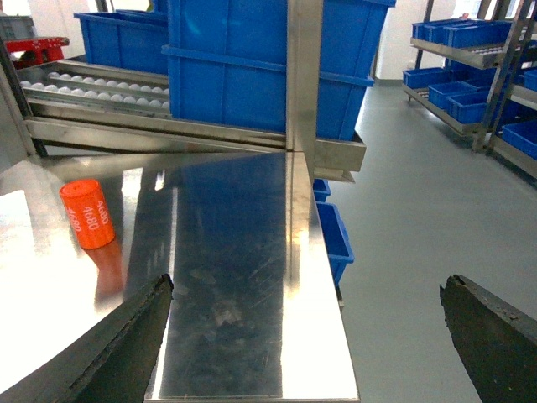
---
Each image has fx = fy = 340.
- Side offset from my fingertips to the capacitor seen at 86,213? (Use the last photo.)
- 25.0 centimetres left, more or less.
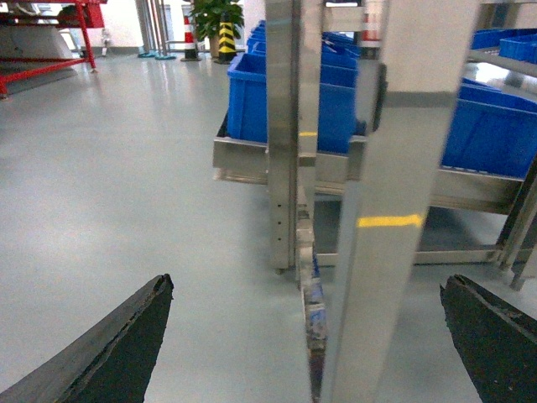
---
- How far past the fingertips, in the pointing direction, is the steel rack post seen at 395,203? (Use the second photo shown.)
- About 7.8 centimetres along the axis.
